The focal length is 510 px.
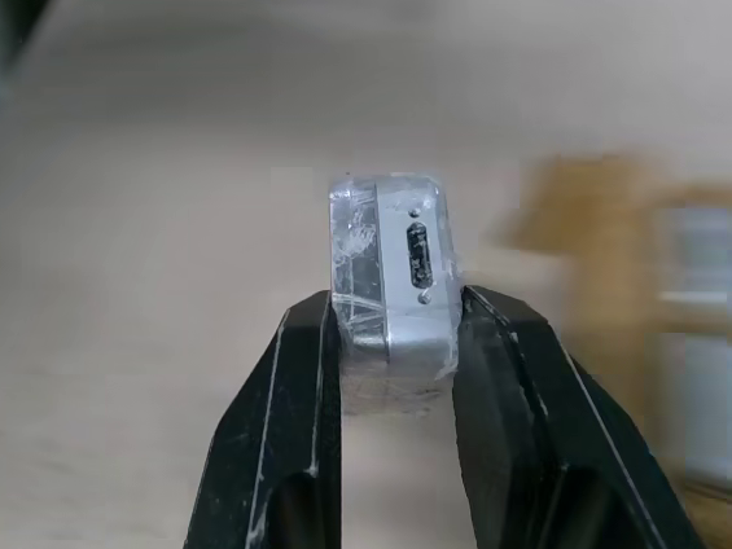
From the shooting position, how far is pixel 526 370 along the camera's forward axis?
0.068 meters

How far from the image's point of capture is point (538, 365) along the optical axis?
0.225 feet

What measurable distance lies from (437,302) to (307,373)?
28mm

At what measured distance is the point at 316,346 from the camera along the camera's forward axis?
7.3cm

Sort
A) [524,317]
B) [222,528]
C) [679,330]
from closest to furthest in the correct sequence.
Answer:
[222,528] < [524,317] < [679,330]

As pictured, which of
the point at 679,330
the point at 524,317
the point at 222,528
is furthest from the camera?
the point at 679,330

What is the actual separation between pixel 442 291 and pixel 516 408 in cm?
2.7

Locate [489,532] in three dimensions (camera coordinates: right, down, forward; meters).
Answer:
(0.017, 0.035, 0.071)

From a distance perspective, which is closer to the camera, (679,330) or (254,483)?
(254,483)

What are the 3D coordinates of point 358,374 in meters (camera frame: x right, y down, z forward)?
(-0.001, 0.017, 0.090)

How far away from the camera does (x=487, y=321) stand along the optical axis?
3.19 inches

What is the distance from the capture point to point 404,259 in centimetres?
9.0

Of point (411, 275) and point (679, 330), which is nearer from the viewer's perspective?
point (411, 275)

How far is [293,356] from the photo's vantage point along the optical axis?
72 mm

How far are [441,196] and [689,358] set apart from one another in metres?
0.090

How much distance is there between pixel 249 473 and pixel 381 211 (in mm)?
52

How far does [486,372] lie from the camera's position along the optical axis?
72 mm

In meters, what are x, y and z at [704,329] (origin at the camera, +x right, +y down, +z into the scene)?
(0.091, 0.015, 0.142)

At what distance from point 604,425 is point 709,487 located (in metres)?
0.082

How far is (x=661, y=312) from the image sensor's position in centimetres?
14.7

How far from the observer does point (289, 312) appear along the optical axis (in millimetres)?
84

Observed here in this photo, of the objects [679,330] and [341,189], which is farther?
[679,330]

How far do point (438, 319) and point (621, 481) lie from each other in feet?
0.117
